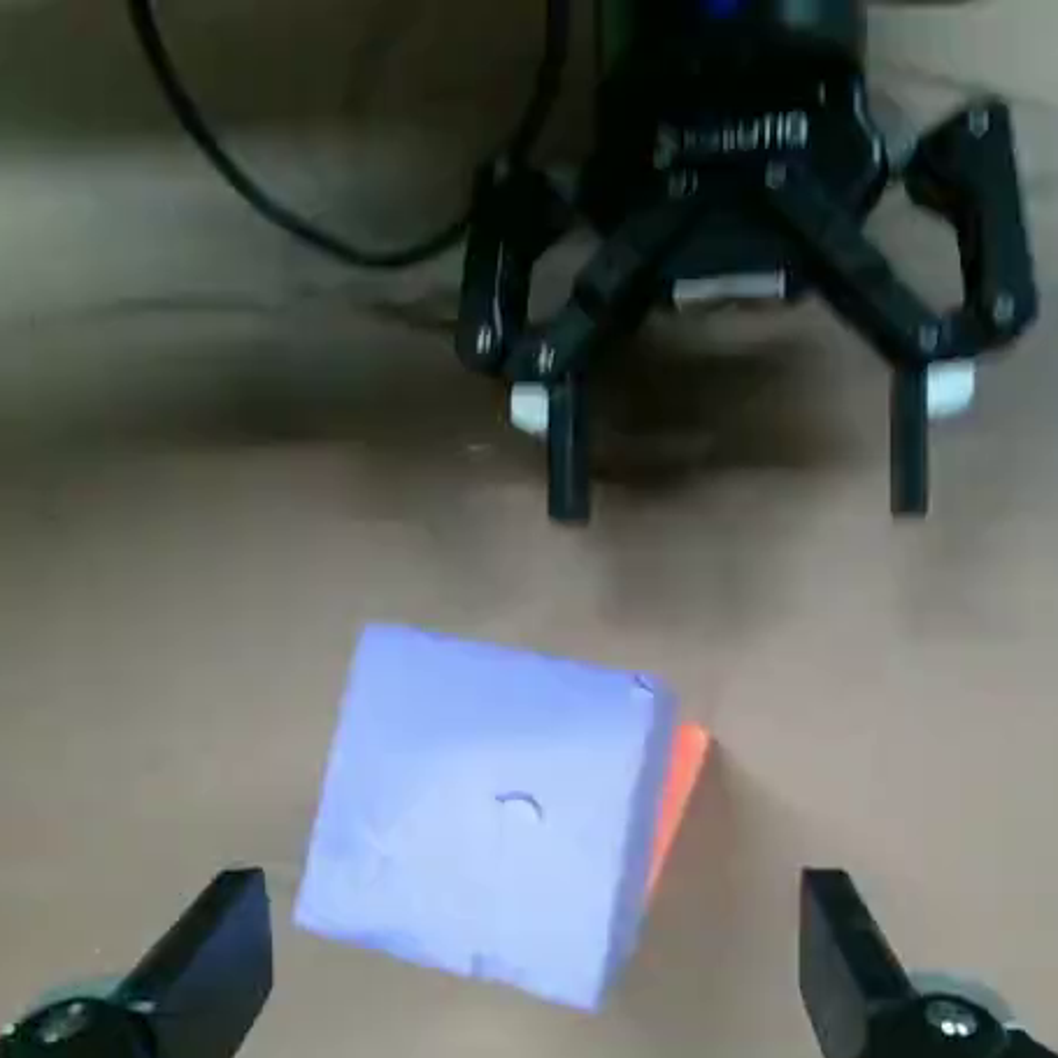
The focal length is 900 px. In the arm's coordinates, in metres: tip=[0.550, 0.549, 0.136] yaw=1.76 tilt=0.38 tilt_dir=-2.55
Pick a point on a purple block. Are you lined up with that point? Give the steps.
Purple block: pixel (498, 773)
Going straight down, the gripper lands at: (567, 863)
Error right in the picture: about -0.014 m
Error up in the picture: about 0.018 m
Picture right, in the arm's axes = (cos(yaw), sin(yaw)) = (cos(1.76), sin(1.76)) = (-0.188, 0.982)
Picture up, in the arm's axes = (-sin(yaw), cos(yaw)) = (-0.982, -0.188)
Move = error right * picture right + error up * picture up = -0.014 * (-0.188, 0.982) + 0.018 * (-0.982, -0.188) = (-0.015, -0.017) m
New position = tip + move = (0.550, 0.549) + (-0.015, -0.017) = (0.535, 0.532) m
Length of the move = sqrt((-0.015)^2 + (-0.017)^2) = 0.023 m
Lined up (within 0.02 m)? 0.023 >= 0.02, so no
